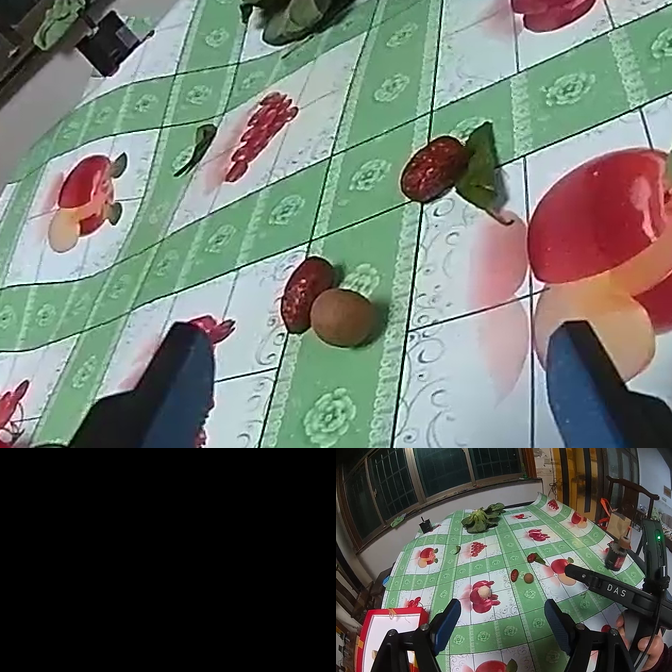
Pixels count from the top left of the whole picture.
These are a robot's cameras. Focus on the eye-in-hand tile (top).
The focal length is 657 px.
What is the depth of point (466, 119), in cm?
29.2
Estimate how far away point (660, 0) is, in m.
0.266
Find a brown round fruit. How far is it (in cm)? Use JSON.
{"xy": [342, 317], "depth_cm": 22.3}
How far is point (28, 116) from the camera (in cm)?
167.9
